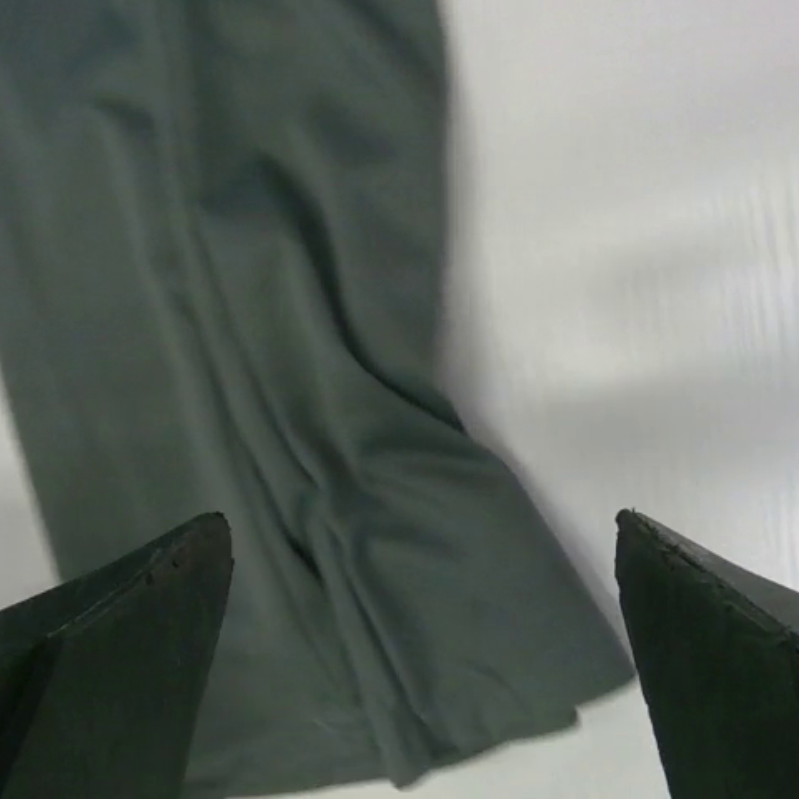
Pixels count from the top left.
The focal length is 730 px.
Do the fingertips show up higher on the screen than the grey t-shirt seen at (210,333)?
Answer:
no
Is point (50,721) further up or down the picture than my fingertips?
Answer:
down
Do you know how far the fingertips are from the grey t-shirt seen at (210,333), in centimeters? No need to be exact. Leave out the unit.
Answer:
15
